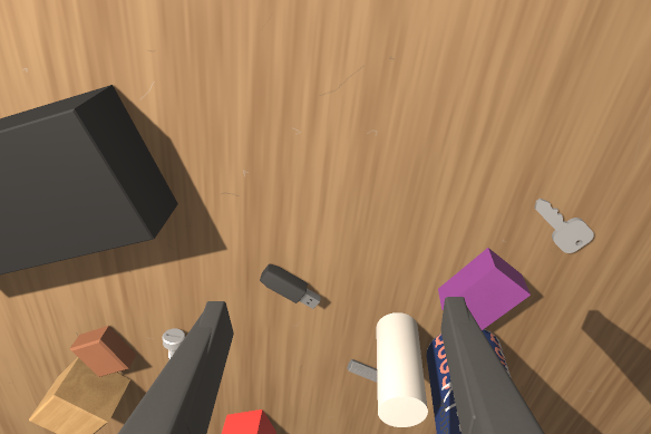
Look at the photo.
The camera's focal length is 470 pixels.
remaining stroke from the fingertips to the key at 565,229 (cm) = 12.5
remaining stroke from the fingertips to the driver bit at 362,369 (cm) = 12.0
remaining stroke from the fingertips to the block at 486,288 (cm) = 10.8
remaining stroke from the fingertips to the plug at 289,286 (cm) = 12.0
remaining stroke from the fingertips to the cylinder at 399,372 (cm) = 7.6
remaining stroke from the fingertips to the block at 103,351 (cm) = 11.6
